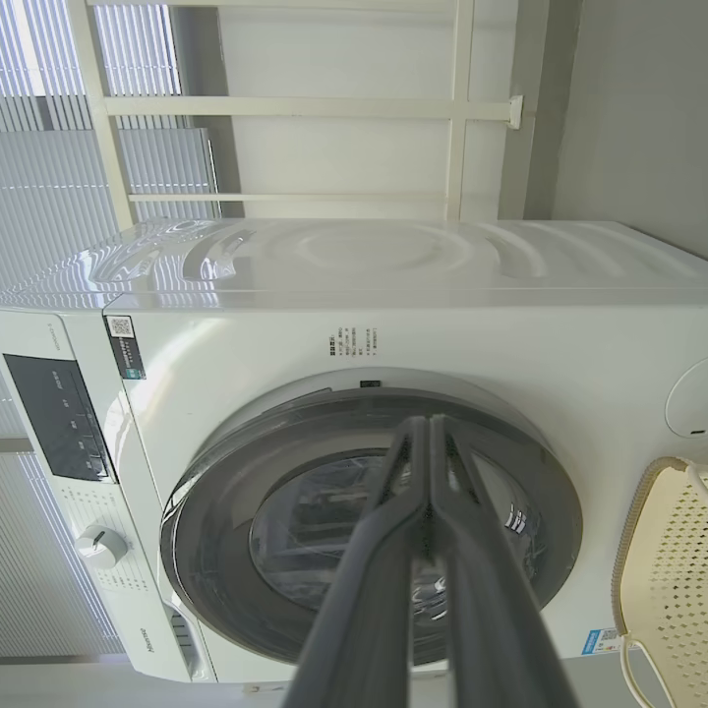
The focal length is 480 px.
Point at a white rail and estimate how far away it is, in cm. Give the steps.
Location: (455, 109)
Endpoints: (90, 114), (520, 114)
Span in pixels = 520 − 90 = 430 px
True span ≈ 82.2 cm
Depth = focal length × true span ÷ span in pixels = 480 × 82.2 ÷ 430 = 91.8 cm
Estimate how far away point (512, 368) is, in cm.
45.2
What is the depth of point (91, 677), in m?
1.718
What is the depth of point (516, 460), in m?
0.437
